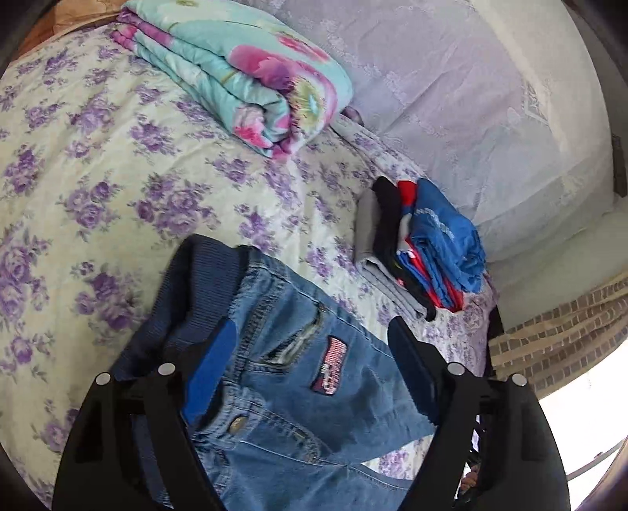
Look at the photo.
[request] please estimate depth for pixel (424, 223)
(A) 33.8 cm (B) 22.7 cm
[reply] A
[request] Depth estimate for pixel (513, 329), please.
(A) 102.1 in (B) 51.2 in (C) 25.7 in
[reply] C
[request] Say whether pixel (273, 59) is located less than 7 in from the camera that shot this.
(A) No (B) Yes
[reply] A
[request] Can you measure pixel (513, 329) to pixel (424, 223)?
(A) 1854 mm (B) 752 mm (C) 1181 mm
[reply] B
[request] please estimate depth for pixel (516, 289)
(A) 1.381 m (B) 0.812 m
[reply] B
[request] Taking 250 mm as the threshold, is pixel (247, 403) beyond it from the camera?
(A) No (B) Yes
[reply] A
